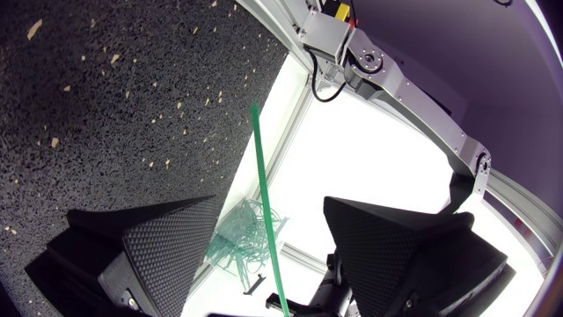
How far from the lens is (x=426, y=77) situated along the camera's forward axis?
2030mm

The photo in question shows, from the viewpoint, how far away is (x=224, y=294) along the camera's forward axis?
1.774ft

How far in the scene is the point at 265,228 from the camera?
1.740 ft

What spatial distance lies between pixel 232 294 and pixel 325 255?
0.457 meters

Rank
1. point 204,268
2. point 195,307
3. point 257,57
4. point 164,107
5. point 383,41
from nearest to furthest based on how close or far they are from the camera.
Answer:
point 164,107 → point 257,57 → point 195,307 → point 204,268 → point 383,41

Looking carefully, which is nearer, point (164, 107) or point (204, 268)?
point (164, 107)

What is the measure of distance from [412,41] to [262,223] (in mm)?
2542

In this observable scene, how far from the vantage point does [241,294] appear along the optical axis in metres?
0.568

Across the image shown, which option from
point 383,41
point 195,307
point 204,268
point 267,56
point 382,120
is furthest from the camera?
point 383,41

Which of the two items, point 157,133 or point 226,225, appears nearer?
point 157,133

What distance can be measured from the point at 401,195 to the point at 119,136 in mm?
840

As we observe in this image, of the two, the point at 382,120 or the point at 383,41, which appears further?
the point at 383,41

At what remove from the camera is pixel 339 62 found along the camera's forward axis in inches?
11.66

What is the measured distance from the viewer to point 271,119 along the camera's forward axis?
472 millimetres

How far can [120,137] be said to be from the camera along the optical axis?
106 millimetres

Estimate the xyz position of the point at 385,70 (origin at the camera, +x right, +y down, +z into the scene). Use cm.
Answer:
(15.7, -11.0, 23.3)

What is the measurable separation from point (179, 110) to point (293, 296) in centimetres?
79.6

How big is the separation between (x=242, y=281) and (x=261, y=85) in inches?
19.44

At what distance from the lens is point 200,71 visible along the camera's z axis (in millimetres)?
153

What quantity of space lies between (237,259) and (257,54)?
47.2 centimetres

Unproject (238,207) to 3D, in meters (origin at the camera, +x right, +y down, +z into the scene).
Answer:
(-0.105, 0.178, 0.584)

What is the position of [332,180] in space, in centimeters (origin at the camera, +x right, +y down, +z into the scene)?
(22.6, 12.3, 73.1)

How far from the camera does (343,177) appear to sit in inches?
28.16
